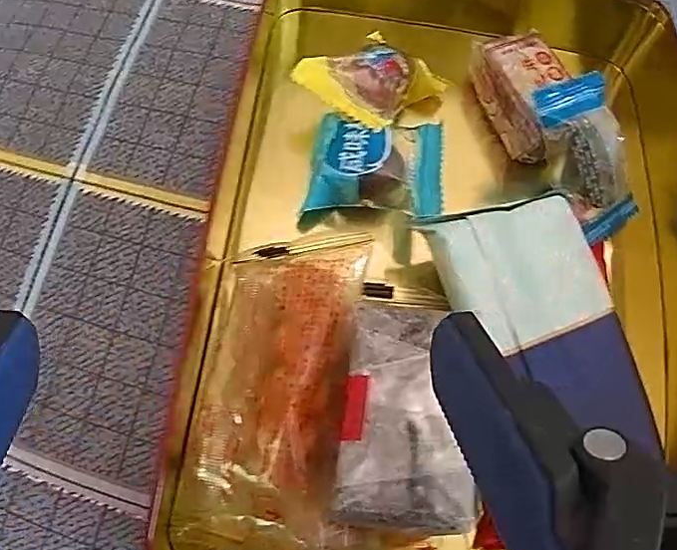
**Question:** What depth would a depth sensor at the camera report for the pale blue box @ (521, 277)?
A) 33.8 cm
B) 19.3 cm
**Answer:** B

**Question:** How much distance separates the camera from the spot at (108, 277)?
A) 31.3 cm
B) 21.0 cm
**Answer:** B

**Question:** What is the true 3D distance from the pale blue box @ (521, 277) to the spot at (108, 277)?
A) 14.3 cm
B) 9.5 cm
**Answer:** A

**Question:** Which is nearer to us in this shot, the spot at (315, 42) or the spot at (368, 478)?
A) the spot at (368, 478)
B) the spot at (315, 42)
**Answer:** A

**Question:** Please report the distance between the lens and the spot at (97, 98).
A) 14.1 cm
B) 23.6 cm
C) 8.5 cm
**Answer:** B

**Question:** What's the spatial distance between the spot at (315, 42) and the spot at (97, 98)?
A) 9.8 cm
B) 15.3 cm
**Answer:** A

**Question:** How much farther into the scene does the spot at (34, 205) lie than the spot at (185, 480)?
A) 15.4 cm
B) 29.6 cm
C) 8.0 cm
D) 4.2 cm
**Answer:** D

